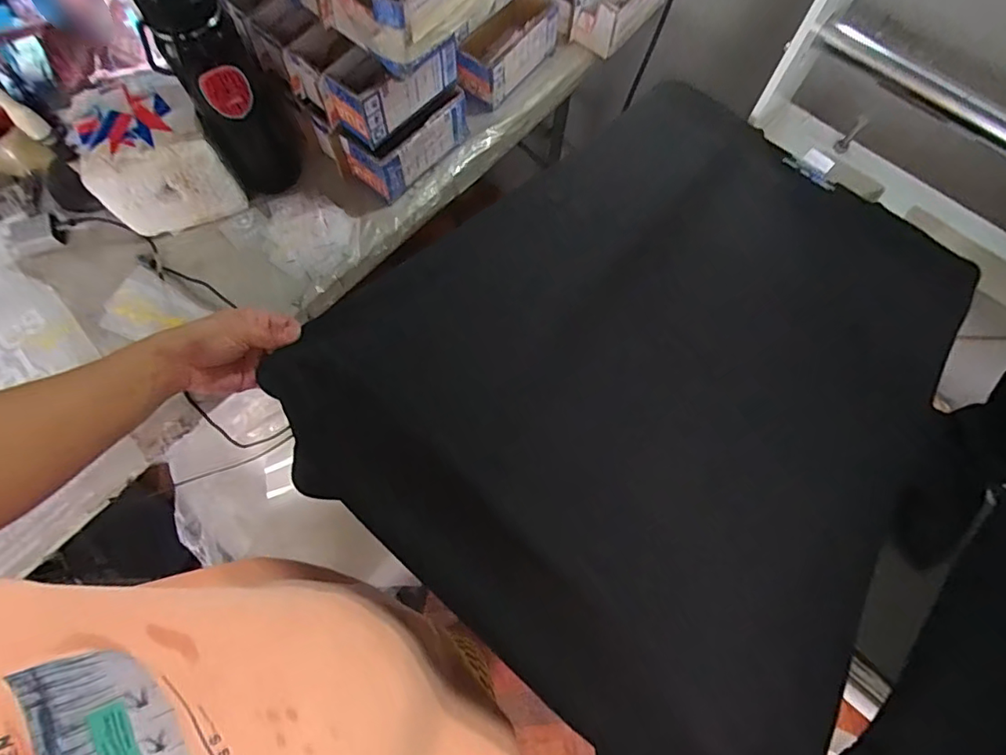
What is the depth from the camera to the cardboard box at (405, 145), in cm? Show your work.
Edge pixels: (350, 170), (468, 125)
Actual size across the view ≈ 16.5 cm
Size in pixels = sqrt((468 - 350)^2 + (170 - 125)^2) = 126 px
Focal length ≈ 530 px
Distance from the camera = focal length * actual size / size in pixels = 530 * 16.5 / 126 = 69.4 cm
